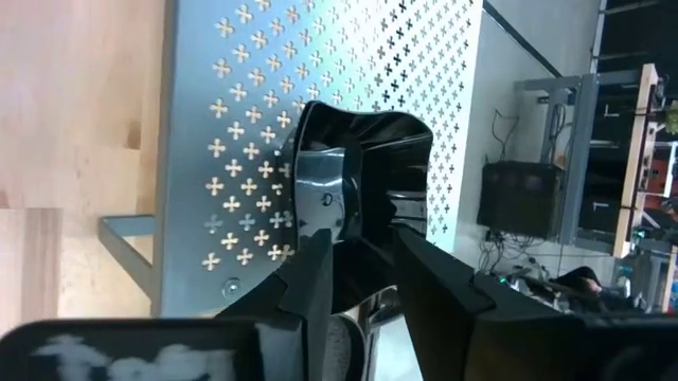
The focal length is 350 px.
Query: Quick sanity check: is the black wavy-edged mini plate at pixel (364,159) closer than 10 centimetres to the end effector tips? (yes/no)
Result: yes
